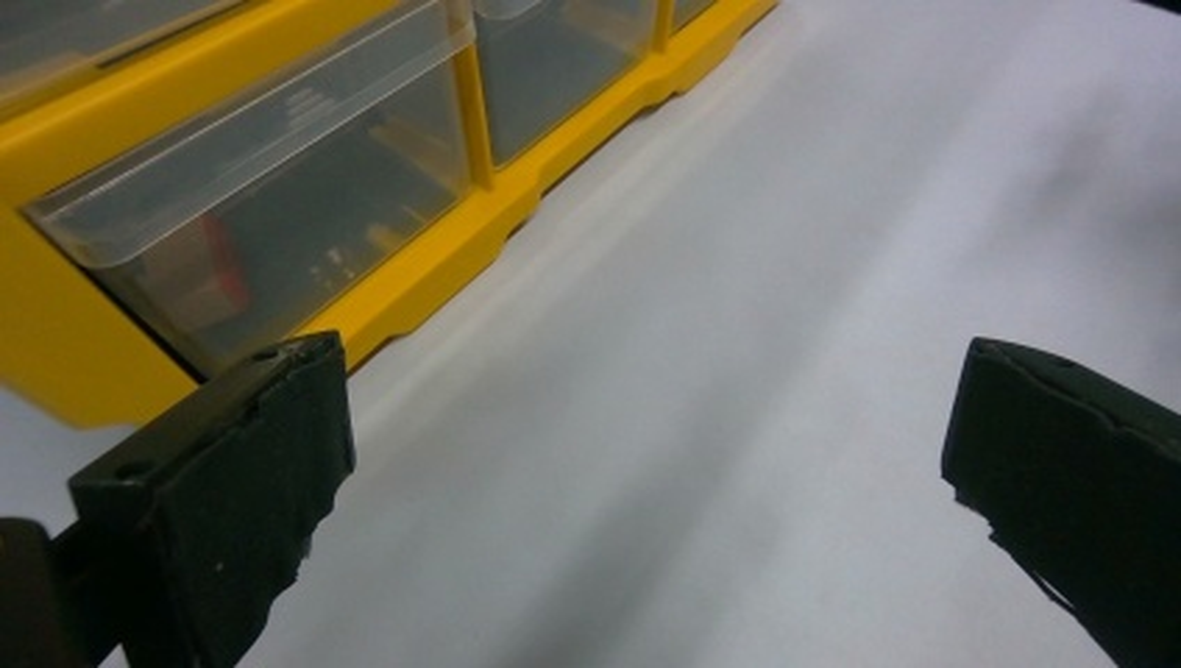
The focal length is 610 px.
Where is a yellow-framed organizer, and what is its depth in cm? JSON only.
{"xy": [84, 363], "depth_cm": 13.1}
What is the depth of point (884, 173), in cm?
28.4
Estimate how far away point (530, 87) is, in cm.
22.4
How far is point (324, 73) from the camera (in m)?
0.144
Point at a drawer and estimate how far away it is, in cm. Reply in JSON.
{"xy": [227, 226], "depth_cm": 15.0}
